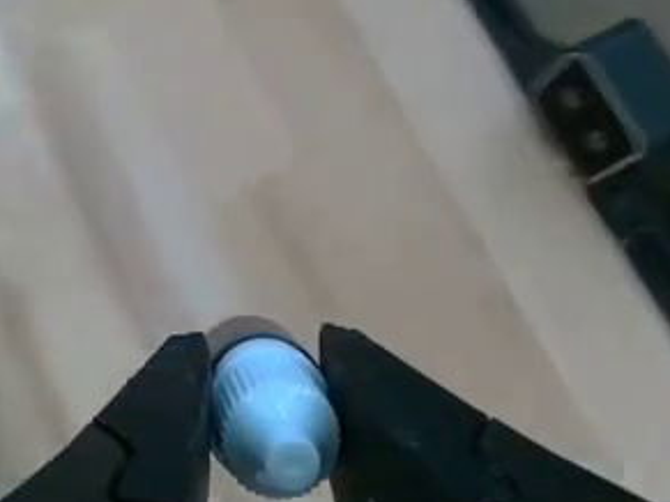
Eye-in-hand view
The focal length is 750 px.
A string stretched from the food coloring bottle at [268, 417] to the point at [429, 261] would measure 23 cm.
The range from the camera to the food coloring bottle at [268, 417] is 9 cm.
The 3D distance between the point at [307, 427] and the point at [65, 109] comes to 26 cm.
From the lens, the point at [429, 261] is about 31 cm away.
